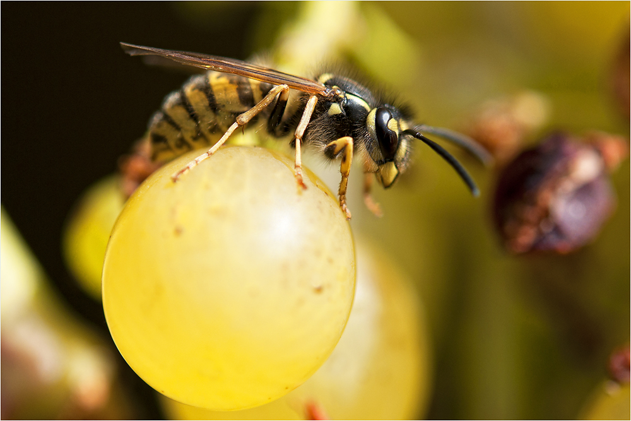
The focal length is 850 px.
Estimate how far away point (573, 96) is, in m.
0.052
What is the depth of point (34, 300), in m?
0.047
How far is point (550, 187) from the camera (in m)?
0.042
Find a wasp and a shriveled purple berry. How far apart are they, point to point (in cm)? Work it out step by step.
Wasp: pixel (282, 113), depth ~ 4.1 cm
Shriveled purple berry: pixel (554, 197), depth ~ 4.2 cm
Gap across the image ~ 1.4 cm
Depth gap = 4.2 - 4.1 = 0.1 cm
Distance = sqrt(gap across the image**2 + depth gap**2) = sqrt(1.4**2 + 0.1**2) = 1.4 cm
